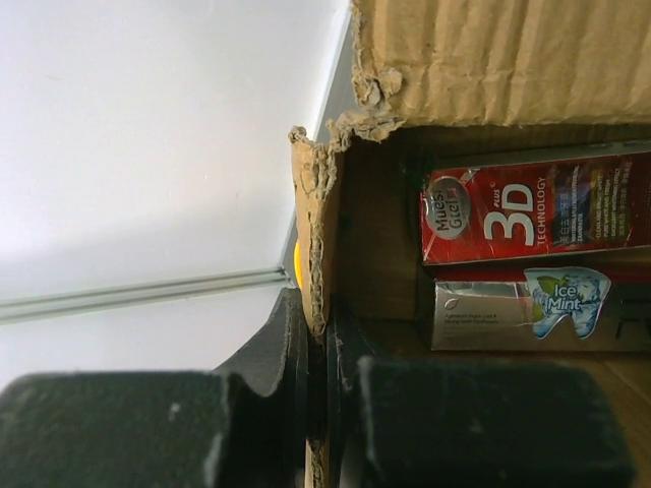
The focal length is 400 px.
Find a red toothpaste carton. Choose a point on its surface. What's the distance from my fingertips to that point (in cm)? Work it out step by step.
Where the fingertips would meet: at (317, 295), depth ≈ 14.9 cm
Red toothpaste carton: at (573, 198), depth ≈ 21.4 cm
Forward = object depth − fingertip depth = 21.4 − 14.9 = 6.5 cm
Right of the fingertips ≈ 13.7 cm
Down from the fingertips ≈ -4.4 cm
Total distance = √(forward² + right² + down²) = √(6.5² + 13.7² + (-4.4)²) = 15.8 cm
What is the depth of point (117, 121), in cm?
55.8
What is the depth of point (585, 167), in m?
0.209
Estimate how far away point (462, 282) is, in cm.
22.6
